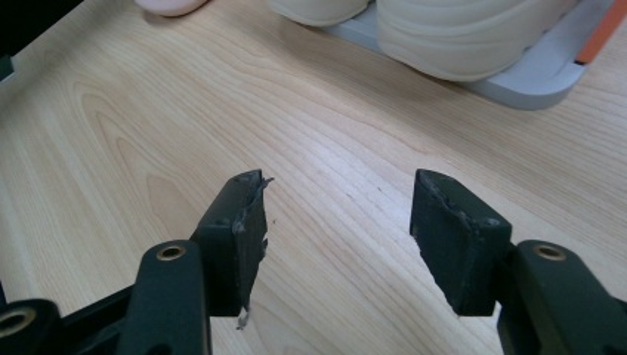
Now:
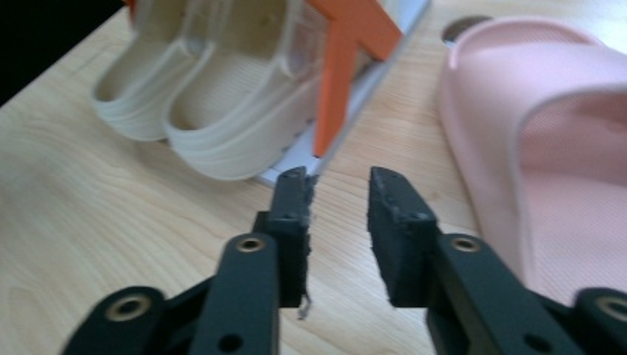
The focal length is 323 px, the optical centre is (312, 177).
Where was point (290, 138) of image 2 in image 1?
[537, 36]
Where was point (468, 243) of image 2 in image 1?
on the gripper
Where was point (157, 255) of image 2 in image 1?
[332, 162]
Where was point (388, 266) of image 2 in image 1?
on the gripper
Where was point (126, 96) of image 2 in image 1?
out of view
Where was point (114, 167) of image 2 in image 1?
[256, 57]
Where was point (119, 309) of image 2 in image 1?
on the gripper
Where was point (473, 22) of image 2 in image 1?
out of view
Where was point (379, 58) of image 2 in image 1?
out of view
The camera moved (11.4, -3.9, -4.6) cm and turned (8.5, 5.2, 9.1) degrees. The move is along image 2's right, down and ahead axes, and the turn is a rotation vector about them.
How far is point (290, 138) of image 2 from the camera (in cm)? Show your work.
Match in image 1: (537, 36)
Lens distortion: small
Corrected for the turn = (537, 36) rotated by (-8.5, -5.2, -9.1) degrees = (467, 68)
Parallax in x = 467 - 290 = 177 px
Pixels from centre = 467 - 312 = 155 px
Depth = (focal length * move right - pixels from centre * move ahead) / parallax = (323 * 11.4 - 155 * (-4.6)) / 177 = (3682.2 - (-713)) / 177 = 4395.2 / 177 = 24.8 cm
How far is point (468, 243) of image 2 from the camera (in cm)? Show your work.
Match in image 1: it moves with the camera, so can't triangulate
Depth: about 7.1 cm
